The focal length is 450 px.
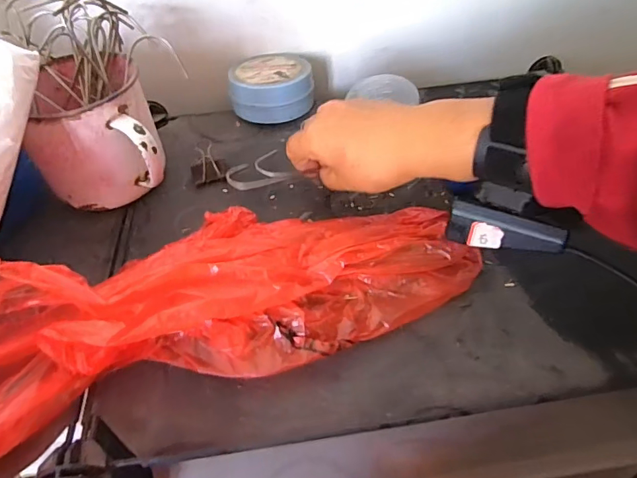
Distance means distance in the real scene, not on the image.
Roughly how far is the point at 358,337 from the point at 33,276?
19.9cm

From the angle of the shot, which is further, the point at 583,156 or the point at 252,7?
the point at 252,7

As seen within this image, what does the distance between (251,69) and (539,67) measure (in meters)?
0.34

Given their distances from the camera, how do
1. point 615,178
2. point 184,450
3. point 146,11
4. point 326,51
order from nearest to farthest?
1. point 615,178
2. point 184,450
3. point 146,11
4. point 326,51

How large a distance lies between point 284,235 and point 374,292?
0.268 feet

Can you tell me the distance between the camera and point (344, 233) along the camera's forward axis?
0.35m

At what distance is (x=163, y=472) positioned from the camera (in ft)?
1.23

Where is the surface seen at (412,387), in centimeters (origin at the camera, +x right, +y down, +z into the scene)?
(5.7, 9.0, 28.5)

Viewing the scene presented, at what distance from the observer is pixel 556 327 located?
0.32 meters

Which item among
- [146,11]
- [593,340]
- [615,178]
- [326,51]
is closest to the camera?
[615,178]

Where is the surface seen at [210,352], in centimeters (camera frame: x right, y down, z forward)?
(-6.8, 7.1, 28.8)

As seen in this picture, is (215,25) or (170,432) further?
(215,25)

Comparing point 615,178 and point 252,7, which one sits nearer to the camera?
point 615,178

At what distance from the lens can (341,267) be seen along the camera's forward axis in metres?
0.32

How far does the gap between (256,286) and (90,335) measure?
9.7 cm

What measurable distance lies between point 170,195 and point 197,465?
9.01 inches

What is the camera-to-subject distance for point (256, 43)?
0.50 meters

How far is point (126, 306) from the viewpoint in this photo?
256 millimetres

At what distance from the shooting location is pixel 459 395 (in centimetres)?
28.1

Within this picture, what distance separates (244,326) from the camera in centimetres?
29.0

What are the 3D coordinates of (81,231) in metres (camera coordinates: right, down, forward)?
(-0.203, -0.007, 0.381)

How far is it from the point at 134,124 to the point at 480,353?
29.2cm

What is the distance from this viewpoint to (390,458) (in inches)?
16.32
